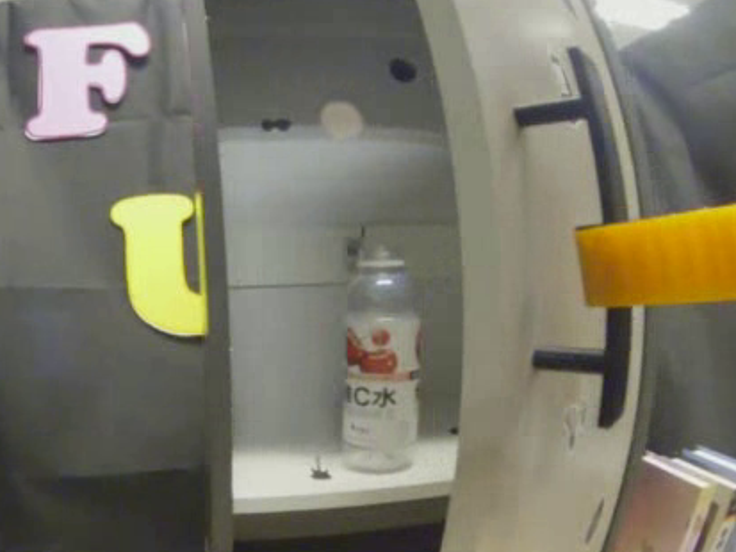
(1) The bottle near 382,362 or the cabinet near 227,380, farther from camera?
Solution: the bottle
(2) How far are the cabinet near 227,380 and the bottle near 382,362 from each other? [cm] A rough figure will do. Don't use digits.
Solution: fifteen centimetres
(3) The surface at 319,211 vs the surface at 6,257: is the first one farther from the camera?
Solution: nope
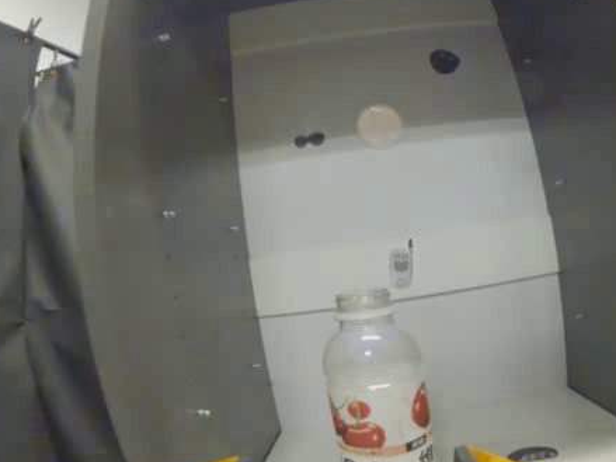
(4) The surface at 559,364 or the surface at 48,146, farther from camera?
Solution: the surface at 48,146
(5) How far are the surface at 139,179 and the surface at 202,242 from each other? [cm] A rough figure will do. Don't use digits.
Solution: twelve centimetres
(6) The surface at 139,179 vs the surface at 69,111: is the first one farther from the camera?
Solution: nope
